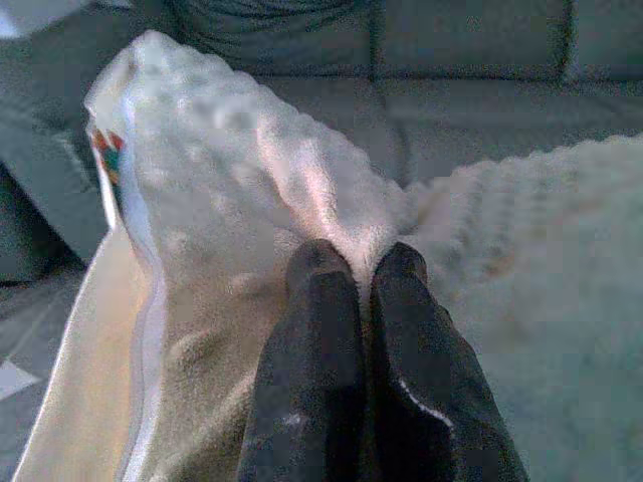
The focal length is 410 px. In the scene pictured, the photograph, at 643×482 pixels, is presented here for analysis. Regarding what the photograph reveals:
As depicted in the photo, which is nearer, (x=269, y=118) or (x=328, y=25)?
(x=269, y=118)

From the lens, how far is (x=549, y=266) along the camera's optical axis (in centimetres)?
10.8

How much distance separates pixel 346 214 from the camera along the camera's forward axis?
0.332 ft

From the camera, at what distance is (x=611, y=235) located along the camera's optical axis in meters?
0.114

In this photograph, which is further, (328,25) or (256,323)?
(328,25)

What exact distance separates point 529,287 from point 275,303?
6.4 centimetres

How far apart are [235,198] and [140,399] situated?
5.7 cm

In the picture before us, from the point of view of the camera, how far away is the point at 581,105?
3.033 feet

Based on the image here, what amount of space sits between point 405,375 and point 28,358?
1138 millimetres

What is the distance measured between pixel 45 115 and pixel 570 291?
748 millimetres

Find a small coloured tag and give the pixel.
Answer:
[109,153]

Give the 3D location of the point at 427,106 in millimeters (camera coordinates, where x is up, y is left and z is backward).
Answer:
(294, -228, -908)

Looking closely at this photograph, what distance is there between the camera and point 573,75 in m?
1.037

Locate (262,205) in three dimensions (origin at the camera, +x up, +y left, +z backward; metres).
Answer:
(0.010, 0.017, -0.115)

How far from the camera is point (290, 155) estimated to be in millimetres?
124

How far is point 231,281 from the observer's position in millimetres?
96

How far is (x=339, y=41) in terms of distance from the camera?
1.006 m

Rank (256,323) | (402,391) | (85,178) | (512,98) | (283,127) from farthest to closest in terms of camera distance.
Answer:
(512,98) → (85,178) → (283,127) → (256,323) → (402,391)
